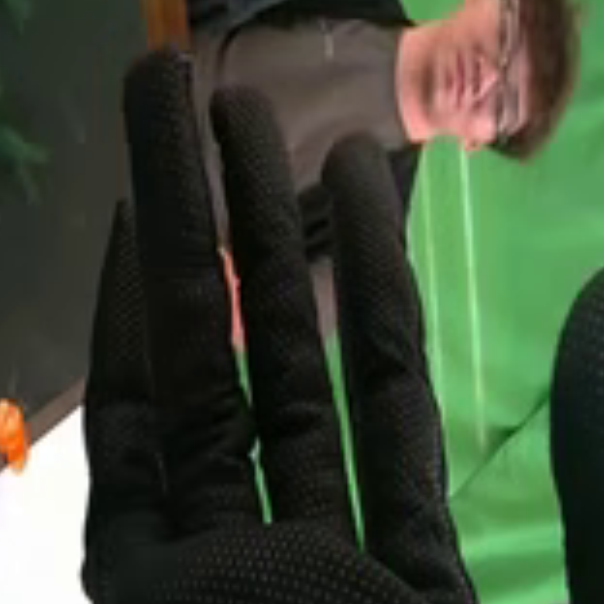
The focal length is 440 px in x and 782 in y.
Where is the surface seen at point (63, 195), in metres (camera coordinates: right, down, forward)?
(-0.136, -0.034, 0.242)

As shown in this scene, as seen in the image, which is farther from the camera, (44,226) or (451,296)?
(451,296)

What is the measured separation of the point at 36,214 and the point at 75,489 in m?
0.09

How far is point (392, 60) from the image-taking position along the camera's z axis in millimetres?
705

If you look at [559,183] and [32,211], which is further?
[559,183]

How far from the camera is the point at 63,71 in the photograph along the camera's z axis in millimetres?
252

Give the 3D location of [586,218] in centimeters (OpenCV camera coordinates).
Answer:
(83.8, -13.7, 134.2)

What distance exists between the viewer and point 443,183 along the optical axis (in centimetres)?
134.9

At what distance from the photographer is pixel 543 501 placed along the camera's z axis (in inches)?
54.26

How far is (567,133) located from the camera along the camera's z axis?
1.33m

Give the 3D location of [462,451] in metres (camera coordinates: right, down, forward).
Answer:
(0.507, 0.268, 1.412)

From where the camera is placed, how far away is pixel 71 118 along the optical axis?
0.26m

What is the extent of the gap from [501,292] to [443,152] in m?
0.30

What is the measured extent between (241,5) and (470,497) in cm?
123.8

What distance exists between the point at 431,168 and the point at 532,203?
301 mm

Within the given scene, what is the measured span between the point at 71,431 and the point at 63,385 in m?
0.01

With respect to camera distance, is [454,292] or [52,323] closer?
[52,323]

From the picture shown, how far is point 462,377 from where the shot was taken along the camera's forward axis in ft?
4.57

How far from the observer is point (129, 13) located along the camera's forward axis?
34.4 centimetres

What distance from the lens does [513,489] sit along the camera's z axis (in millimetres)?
1400

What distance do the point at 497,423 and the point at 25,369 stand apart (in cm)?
141.0
